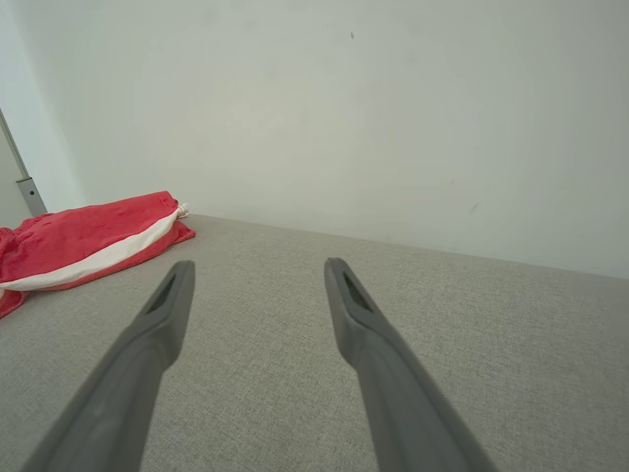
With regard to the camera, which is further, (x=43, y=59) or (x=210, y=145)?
(x=43, y=59)

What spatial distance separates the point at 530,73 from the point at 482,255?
0.25 metres

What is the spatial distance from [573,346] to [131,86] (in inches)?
35.09

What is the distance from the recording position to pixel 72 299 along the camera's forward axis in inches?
12.80

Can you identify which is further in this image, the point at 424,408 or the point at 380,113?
the point at 380,113

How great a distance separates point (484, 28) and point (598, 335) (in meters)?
0.38

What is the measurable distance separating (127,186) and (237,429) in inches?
35.06

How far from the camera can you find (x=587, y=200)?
1.487 feet

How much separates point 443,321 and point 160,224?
13.83 inches

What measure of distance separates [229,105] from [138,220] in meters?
0.32

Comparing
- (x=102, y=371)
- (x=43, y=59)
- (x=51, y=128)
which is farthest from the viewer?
(x=51, y=128)

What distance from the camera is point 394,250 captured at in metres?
0.39

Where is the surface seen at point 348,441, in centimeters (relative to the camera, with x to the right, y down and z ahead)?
(2.0, 11.7, 17.8)

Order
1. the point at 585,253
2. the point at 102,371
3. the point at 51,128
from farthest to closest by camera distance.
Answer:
the point at 51,128 → the point at 585,253 → the point at 102,371

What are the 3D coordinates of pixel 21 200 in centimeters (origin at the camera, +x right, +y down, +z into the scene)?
(-90.6, -11.7, 89.6)

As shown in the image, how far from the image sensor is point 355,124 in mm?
546

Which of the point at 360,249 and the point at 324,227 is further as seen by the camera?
the point at 324,227

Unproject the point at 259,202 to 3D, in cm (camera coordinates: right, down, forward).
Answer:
(-11.7, -7.1, 69.3)

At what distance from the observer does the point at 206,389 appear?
212mm

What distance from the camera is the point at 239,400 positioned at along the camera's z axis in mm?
203

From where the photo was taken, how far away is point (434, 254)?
373mm

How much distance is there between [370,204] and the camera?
22.99 inches

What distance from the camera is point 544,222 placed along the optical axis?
48.3cm
